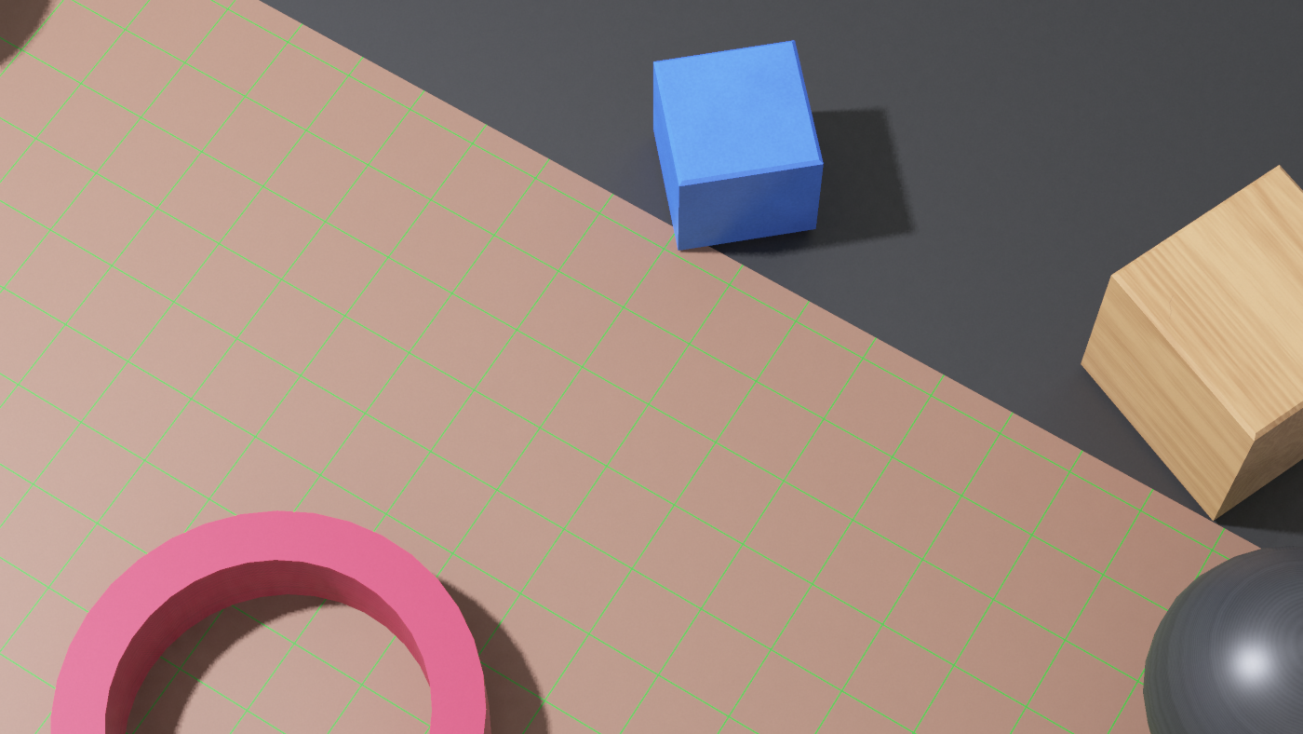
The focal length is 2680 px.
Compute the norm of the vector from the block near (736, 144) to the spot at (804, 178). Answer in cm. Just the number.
2

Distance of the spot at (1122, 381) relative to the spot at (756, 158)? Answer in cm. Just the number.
11

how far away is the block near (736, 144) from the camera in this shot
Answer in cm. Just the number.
67

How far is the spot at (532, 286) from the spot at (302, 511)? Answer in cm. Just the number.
8

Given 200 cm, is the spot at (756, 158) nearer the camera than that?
Yes.

